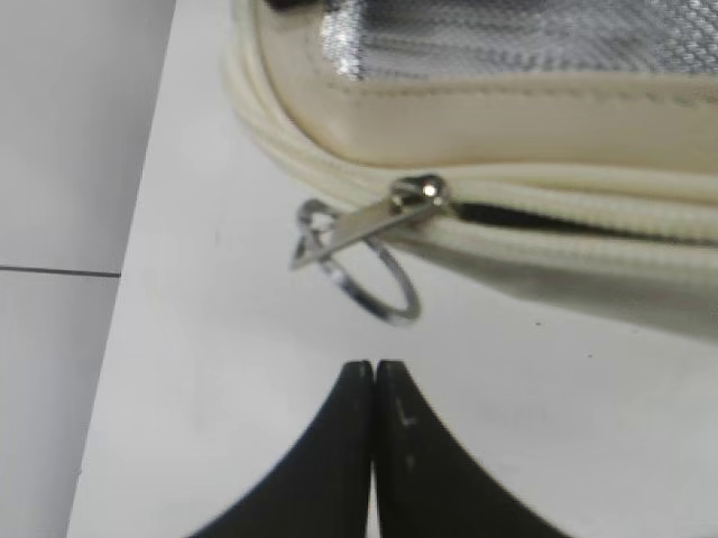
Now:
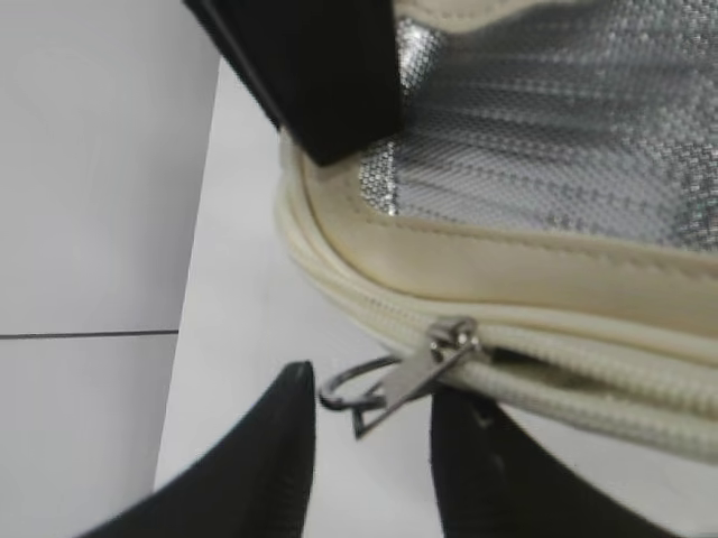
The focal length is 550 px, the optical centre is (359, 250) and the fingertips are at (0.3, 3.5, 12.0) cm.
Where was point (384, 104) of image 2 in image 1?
out of view
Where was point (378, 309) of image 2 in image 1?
[337, 174]
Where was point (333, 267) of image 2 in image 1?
[288, 131]
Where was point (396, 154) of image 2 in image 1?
[362, 10]
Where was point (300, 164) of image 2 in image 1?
[253, 12]
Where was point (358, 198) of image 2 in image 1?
[319, 59]
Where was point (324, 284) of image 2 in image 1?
[277, 147]
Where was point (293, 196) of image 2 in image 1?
[245, 50]
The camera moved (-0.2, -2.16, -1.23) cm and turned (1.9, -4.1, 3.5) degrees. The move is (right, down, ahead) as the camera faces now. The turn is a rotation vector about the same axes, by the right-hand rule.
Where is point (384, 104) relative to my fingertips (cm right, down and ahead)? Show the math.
In image 1: out of view, so can't triangulate
Depth by eye ≈ 10.9 cm
Right of the camera = (x − centre x) × depth ÷ focal length = (384 − 359) × 10.9 ÷ 550 = 0.5 cm
Down from the camera = (y − centre y) × depth ÷ focal length = (104 − 250) × 10.9 ÷ 550 = -2.9 cm
From the fingertips = (right, down, depth) − fingertips = (0.5, -2.9, 10.9) − (0.3, 3.5, 12.0) = (0.2, -6.4, -1.1) cm
Between the fingers? no
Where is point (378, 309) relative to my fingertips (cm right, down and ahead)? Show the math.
In image 1: (337, 174)
Lens distortion: small
With the camera's turn undone = (337, 174) rotated by (-1.9, 4.1, -3.5) degrees = (372, 193)
Parallax in y = 193 − 309 = -116 px
Pixels from centre = 193 − 250 = -57 px
Depth = (focal length × move down − pixels from centre × move ahead) ÷ parallax = (550 × (-2.16) − (-57) × (-1.23)) ÷ (-116) = (-1188 − 70.11) ÷ (-116) = -1258.11 ÷ (-116) = 10.8 cm
Right of the camera = (x − centre x) × depth ÷ focal length = (378 − 359) × 10.8 ÷ 550 = 0.4 cm
Down from the camera = (y − centre y) × depth ÷ focal length = (309 − 250) × 10.8 ÷ 550 = 1.2 cm
From the fingertips = (right, down, depth) − fingertips = (0.4, 1.2, 10.8) − (0.3, 3.5, 12.0) = (0.1, -2.3, -1.2) cm
Between the fingers? no
